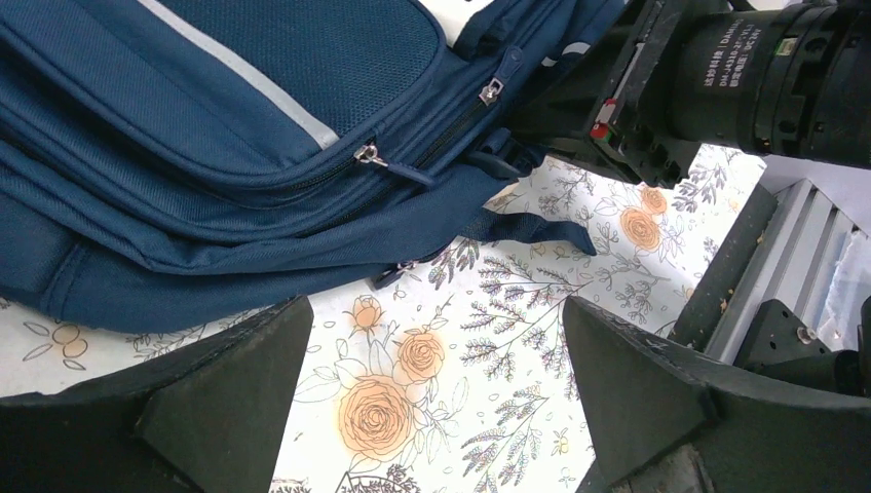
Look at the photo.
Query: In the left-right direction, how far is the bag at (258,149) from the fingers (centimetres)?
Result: Left: 7.5 centimetres
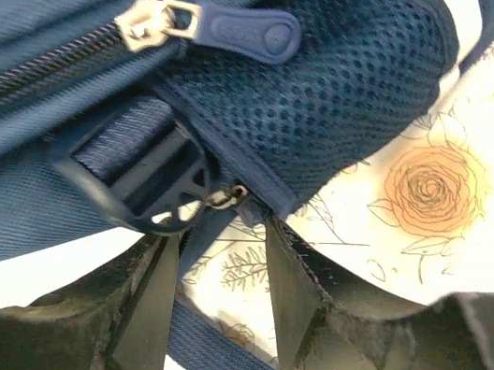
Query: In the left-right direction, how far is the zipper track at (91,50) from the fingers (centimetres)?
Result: Left: 2.7 centimetres
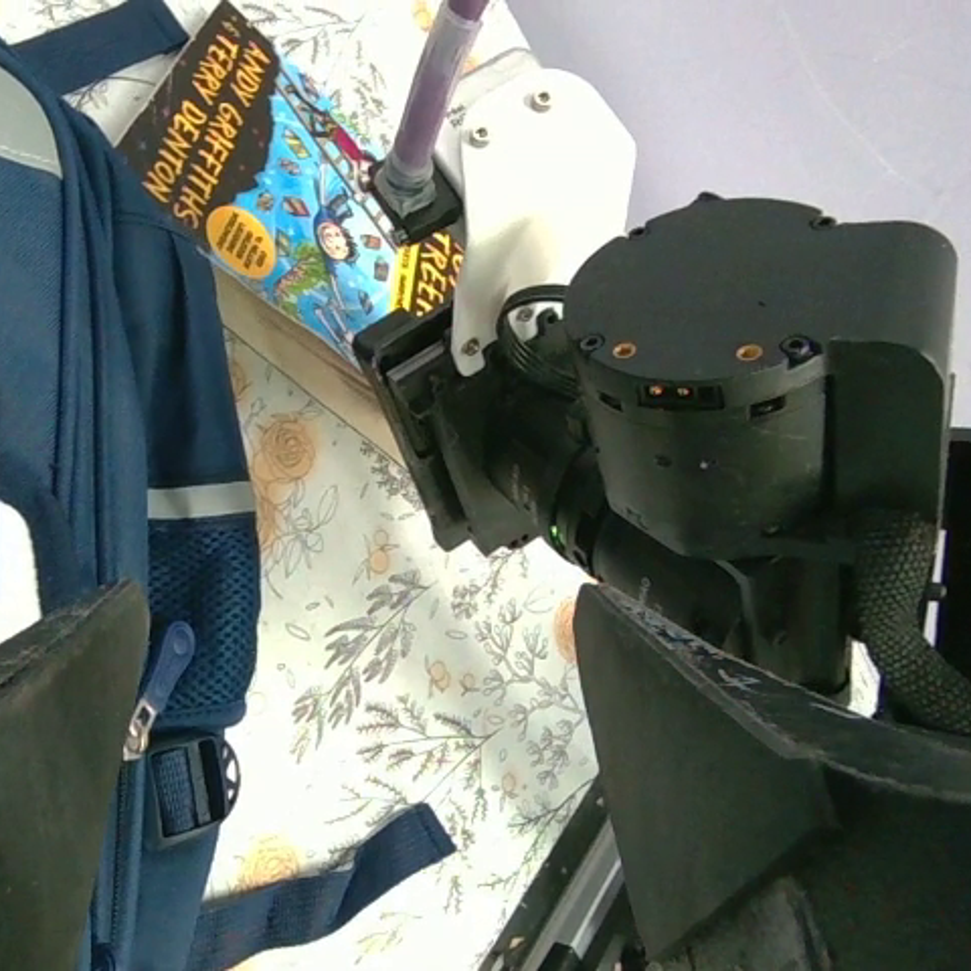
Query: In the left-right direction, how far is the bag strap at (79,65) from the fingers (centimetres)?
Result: Left: 11.5 centimetres
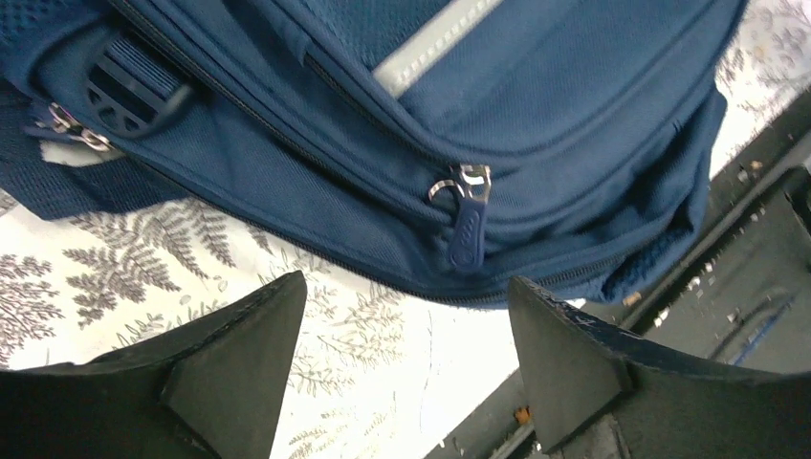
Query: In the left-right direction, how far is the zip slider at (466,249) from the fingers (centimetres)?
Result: Right: 2.3 centimetres
